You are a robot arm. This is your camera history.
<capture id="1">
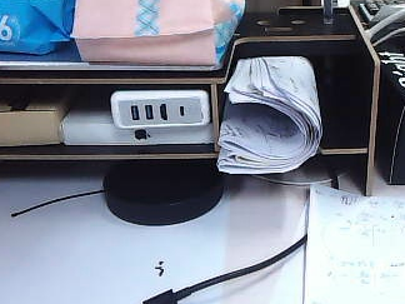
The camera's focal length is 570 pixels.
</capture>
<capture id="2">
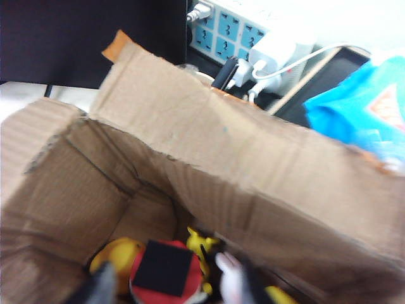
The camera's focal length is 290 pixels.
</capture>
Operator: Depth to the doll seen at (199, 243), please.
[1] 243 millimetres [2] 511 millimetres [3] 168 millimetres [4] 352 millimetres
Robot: 1
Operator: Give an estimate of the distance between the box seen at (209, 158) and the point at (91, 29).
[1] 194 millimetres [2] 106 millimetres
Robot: 1
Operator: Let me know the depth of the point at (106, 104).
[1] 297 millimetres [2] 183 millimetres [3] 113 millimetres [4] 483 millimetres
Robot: 2
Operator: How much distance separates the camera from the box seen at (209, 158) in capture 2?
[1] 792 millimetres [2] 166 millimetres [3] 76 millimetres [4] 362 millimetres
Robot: 2
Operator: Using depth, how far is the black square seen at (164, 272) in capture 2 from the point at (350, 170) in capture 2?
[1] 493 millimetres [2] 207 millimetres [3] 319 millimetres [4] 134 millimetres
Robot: 4
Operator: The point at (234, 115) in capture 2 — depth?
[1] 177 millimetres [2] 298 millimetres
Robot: 1
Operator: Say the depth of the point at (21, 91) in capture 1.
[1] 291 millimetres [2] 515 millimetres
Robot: 2
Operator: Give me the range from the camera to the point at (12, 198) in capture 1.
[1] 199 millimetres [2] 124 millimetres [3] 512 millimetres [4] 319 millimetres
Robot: 3
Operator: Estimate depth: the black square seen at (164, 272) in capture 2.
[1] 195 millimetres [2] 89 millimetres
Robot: 1
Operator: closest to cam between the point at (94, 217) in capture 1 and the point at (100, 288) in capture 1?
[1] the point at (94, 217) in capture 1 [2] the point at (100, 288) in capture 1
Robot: 2
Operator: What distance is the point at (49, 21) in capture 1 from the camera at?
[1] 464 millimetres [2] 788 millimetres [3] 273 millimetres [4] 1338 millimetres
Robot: 1
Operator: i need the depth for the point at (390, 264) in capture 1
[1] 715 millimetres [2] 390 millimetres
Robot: 2
